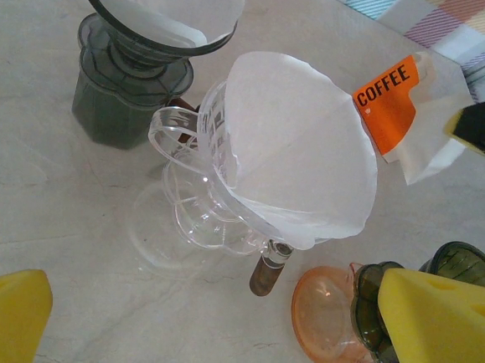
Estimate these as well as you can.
Q: If this photo were rotated 180 degrees, which side of the white paper cone would the dark dripper be on: right or left?
1: right 2: left
A: 1: right
Q: In which direction, leftward or rightward from the camera, would a sideways sweep of the dark dripper bring it into contact with the white paper cone?
1: leftward 2: rightward
A: 2: rightward
